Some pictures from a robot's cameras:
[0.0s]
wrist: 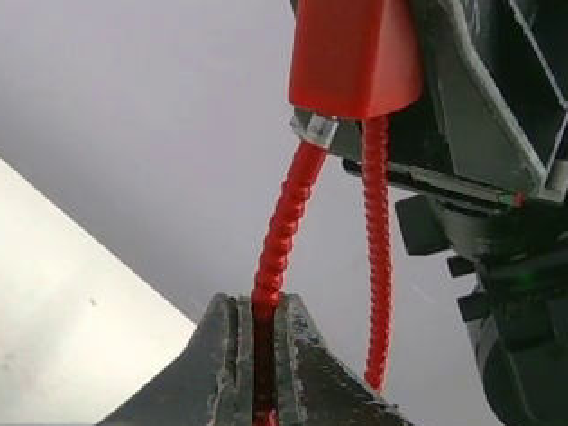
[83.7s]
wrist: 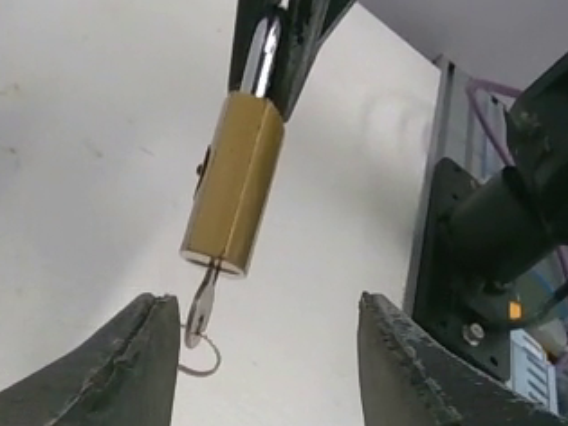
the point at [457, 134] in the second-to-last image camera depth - 15.7 centimetres
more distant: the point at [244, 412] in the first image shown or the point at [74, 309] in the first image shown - the point at [74, 309] in the first image shown
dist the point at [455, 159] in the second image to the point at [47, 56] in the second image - 34.8 centimetres
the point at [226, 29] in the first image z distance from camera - 53.9 centimetres
